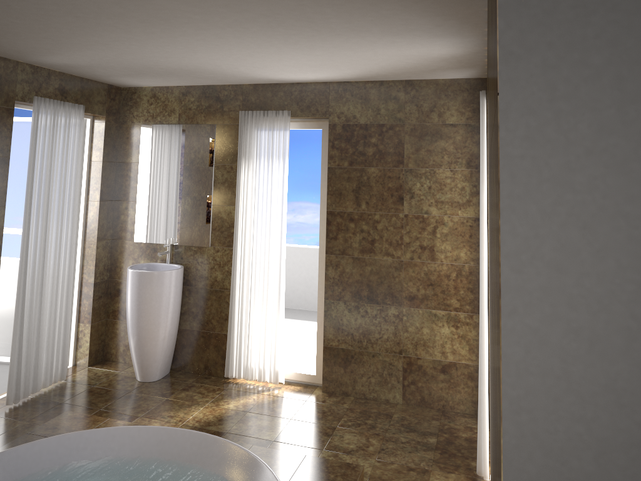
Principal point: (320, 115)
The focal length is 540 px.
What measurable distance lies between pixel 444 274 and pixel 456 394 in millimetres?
865

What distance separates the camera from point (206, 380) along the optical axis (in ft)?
14.7

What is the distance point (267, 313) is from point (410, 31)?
2.74m

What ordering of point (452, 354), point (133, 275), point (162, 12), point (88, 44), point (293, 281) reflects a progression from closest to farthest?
point (162, 12)
point (88, 44)
point (452, 354)
point (133, 275)
point (293, 281)

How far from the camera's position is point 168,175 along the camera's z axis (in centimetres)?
491

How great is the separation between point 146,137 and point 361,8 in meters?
3.13

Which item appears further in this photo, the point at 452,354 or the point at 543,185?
the point at 452,354

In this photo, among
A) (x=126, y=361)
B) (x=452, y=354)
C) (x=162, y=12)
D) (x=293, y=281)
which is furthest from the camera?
(x=293, y=281)

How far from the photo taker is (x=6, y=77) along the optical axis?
155 inches

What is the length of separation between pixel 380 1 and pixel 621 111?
2059 mm

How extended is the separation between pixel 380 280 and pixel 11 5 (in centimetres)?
315

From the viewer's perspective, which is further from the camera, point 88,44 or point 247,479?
point 88,44

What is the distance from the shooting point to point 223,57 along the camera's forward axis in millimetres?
3717

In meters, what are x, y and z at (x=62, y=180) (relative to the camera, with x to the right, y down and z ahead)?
(-2.09, 0.52, 4.38)

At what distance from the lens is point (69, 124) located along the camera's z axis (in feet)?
14.7

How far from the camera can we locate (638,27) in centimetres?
46

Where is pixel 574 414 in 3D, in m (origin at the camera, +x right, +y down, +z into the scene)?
(0.21, 0.24, 0.44)

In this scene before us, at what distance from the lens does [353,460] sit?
3283 mm

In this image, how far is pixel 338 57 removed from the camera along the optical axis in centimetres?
364

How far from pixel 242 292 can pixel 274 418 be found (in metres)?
1.02

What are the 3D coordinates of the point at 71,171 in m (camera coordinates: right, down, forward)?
(-2.06, 0.46, 4.48)

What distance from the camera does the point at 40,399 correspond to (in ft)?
13.2

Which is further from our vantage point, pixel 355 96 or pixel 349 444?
pixel 355 96
